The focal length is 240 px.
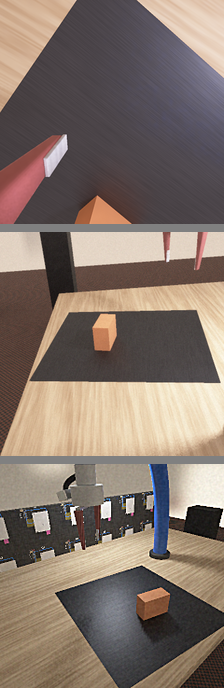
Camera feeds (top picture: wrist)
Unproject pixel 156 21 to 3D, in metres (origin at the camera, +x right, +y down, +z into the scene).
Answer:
(0.048, -0.097, 0.257)

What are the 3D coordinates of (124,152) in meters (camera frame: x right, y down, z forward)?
(0.017, 0.050, 0.307)

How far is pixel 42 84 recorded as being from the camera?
0.961 feet

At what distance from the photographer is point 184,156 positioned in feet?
0.985

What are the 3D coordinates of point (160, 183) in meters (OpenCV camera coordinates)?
(0.064, 0.094, 0.316)

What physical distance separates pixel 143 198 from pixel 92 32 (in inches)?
8.62

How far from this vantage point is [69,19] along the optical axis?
0.879ft

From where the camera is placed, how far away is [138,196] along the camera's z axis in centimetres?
32.5

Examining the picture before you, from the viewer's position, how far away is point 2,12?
0.275 meters

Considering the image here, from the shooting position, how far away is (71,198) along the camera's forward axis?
0.337 meters

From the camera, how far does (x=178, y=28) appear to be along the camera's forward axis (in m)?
0.257

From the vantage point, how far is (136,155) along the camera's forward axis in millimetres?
307

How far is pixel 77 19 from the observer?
0.267 m
